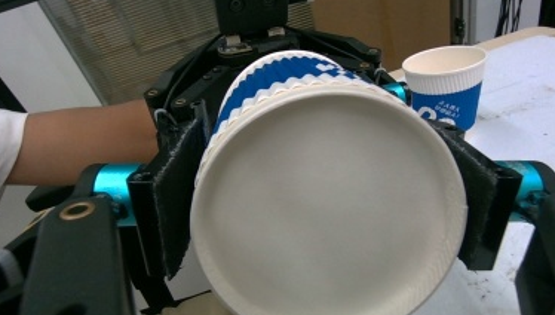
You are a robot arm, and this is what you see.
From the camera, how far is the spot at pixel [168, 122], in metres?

0.154 metres

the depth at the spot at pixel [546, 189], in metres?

0.076 metres

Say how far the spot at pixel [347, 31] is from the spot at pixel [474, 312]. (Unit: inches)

72.9 inches

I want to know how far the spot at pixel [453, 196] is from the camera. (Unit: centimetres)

7.4 centimetres

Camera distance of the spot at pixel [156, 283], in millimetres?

545 millimetres

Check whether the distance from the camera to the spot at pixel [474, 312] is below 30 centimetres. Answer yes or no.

Yes

